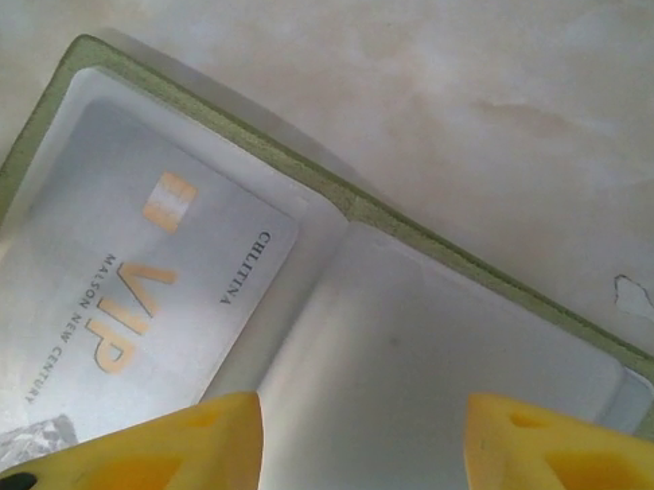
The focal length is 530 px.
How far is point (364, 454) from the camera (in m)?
0.11
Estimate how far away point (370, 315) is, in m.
0.11
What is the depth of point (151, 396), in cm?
11.4
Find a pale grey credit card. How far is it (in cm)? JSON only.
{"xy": [140, 261], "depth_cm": 11.4}
